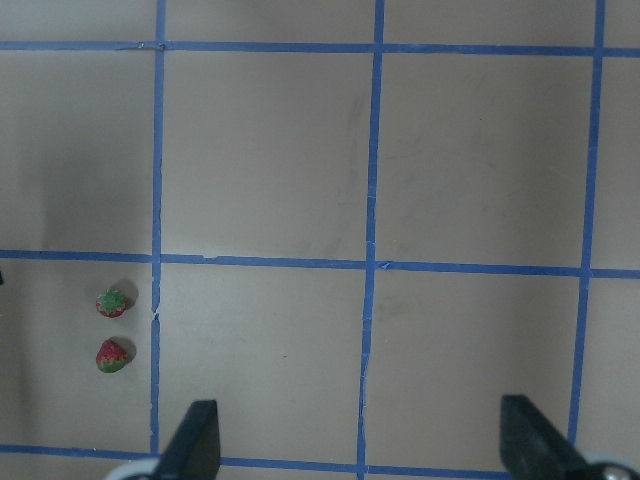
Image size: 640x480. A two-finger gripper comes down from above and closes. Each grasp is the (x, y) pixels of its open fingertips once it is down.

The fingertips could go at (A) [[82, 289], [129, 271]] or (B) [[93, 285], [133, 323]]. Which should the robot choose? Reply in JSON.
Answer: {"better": "B", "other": "misses"}

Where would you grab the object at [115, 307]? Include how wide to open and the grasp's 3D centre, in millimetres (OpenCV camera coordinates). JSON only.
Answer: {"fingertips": [[109, 282], [122, 322]], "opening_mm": 49, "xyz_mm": [-236, 70, 532]}

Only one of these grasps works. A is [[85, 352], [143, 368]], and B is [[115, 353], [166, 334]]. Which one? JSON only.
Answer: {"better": "A", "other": "finger_hits_object"}

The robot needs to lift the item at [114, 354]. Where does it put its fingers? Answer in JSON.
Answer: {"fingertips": [[102, 332], [129, 374]]}

